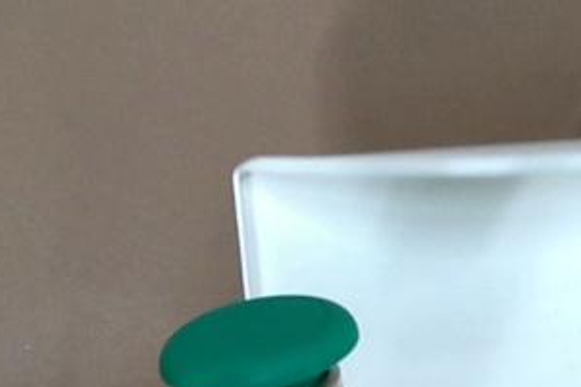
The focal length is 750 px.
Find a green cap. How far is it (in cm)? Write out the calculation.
Pixel: (258, 355)
Edges: (164, 380), (356, 332)
Size in the image = sqrt((356 - 164)^2 + (380 - 332)^2) = 198 px
Real size ≈ 3.8 cm
Depth = focal length * real size / size in the image = 750 * 3.8 / 198 = 14.4 cm
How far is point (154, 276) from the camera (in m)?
0.353
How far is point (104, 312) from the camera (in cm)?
35.7
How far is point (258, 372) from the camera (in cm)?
13.7
